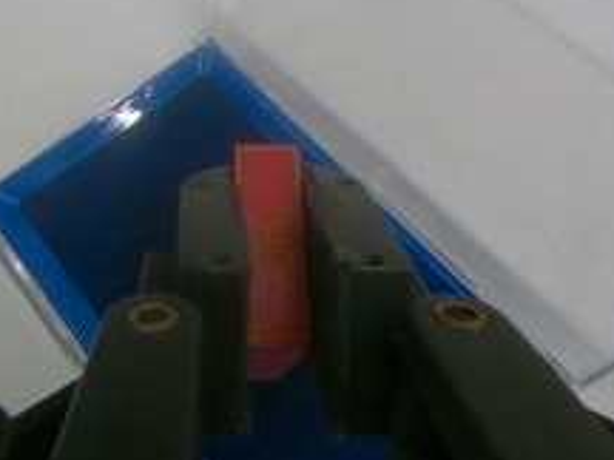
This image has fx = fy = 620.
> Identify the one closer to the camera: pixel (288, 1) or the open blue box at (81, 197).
open blue box at (81, 197)
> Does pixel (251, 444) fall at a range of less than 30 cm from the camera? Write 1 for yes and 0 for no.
1
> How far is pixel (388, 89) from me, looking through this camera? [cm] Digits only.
20.1
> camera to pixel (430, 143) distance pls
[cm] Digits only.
19.5
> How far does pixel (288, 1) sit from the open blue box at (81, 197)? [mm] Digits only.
103
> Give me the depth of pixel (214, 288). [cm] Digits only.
7.8
